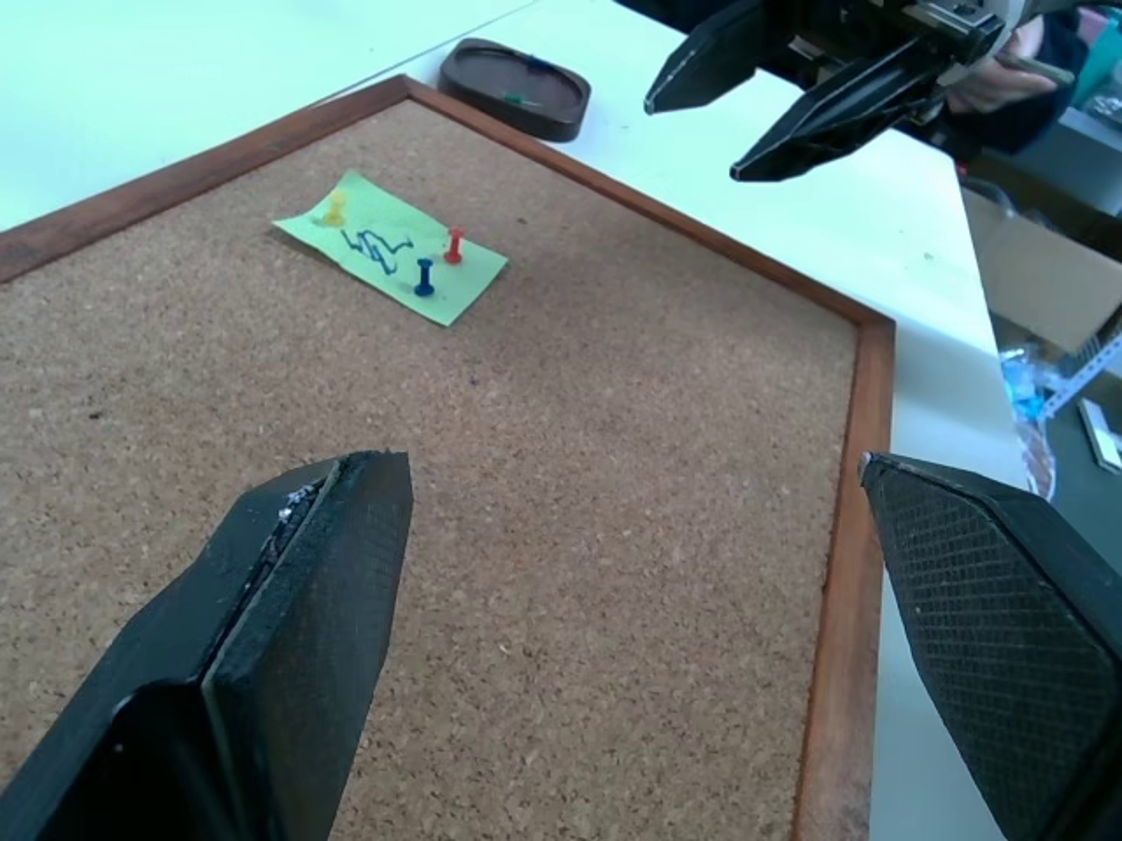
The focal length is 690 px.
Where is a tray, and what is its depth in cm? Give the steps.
Pixel: (512, 86)
Edges: (444, 61), (584, 117)
Size in pixels = √((584 - 444)² + (117 - 61)²) = 151 px
True size ≈ 8.7 cm
Distance from the camera = focal length · true size / size in pixels = 690 · 8.7 / 151 = 39.8 cm
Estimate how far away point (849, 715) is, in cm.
18.5
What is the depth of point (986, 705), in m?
0.072
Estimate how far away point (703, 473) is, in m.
0.235
